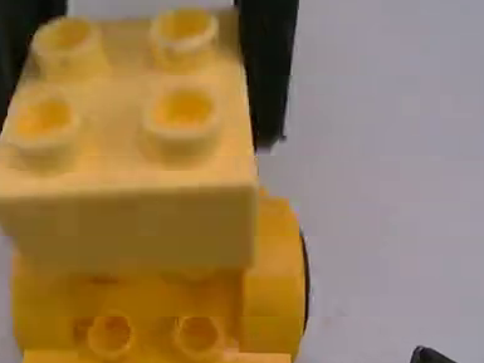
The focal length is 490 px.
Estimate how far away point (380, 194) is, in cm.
14.2
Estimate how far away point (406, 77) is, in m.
0.17
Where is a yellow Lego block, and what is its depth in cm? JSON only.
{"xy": [123, 171], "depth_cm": 5.5}
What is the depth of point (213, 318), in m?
0.09
